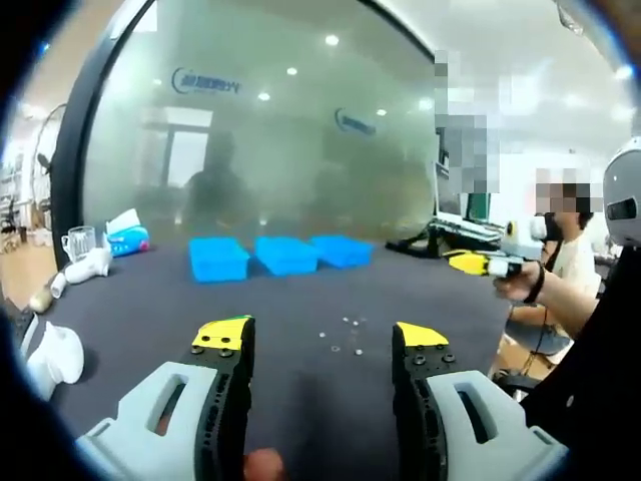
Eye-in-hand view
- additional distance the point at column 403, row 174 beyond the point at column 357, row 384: 91 cm.
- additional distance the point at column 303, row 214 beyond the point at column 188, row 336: 59 cm.
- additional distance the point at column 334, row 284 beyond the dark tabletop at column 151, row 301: 21 cm.
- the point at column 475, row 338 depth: 24 cm.
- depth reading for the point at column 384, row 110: 93 cm.
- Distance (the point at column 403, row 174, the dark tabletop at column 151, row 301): 118 cm.
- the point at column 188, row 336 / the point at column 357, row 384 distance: 21 cm.
